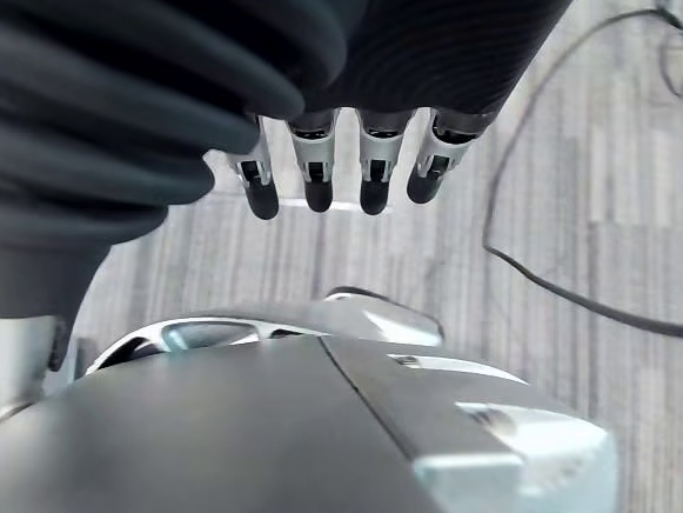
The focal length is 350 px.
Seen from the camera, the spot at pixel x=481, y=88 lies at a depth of 0.085 m.
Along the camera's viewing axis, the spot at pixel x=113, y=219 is 0.083 m out.
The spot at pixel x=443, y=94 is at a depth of 0.086 m.
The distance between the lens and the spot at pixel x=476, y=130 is 0.104 m.
